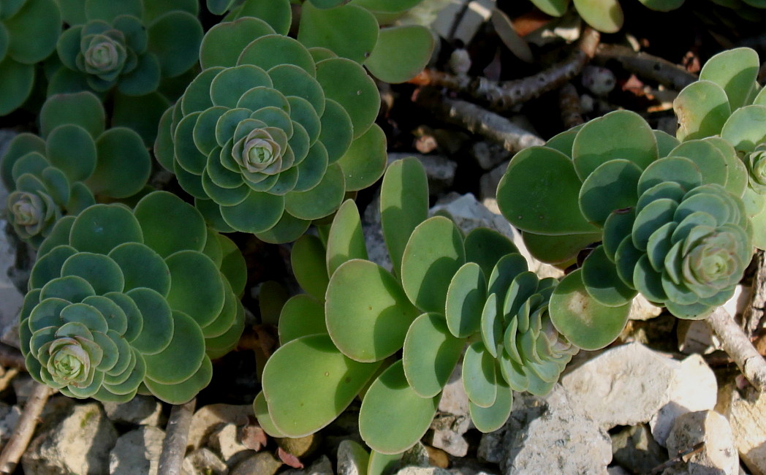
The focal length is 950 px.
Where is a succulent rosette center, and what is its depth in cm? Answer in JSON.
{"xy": [31, 213], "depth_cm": 24.9}
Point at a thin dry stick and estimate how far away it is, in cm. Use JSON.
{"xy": [519, 85], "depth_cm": 31.3}
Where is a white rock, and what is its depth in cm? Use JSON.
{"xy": [622, 384], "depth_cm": 26.1}
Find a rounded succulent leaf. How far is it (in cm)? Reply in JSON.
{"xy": [311, 385], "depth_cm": 23.9}
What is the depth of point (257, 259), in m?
0.295
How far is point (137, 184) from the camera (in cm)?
26.1
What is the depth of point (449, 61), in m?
0.324
